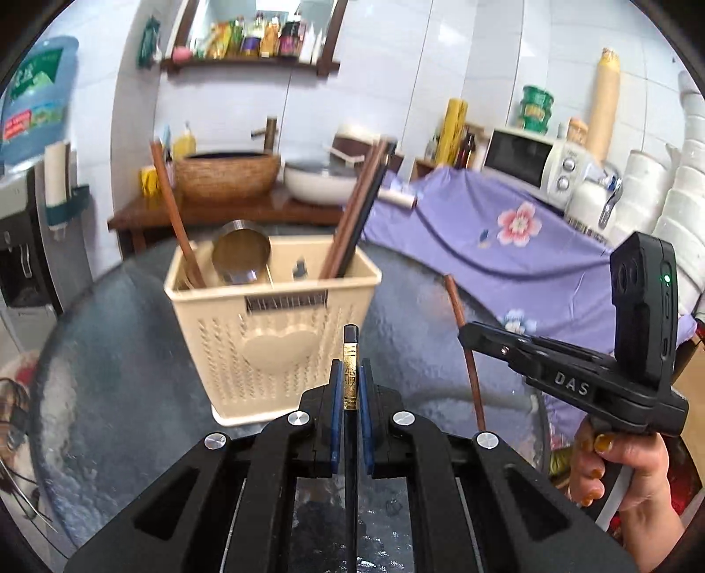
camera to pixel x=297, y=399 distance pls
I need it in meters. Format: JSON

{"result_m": 0.239}

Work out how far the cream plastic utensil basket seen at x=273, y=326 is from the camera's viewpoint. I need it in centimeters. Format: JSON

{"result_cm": 17.1}

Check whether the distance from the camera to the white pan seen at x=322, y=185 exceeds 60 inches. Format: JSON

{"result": false}

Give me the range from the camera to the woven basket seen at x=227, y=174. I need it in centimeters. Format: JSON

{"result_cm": 67.4}

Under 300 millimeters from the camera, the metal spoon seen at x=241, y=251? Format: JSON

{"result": true}

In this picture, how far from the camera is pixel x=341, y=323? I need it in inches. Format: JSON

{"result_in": 7.7}

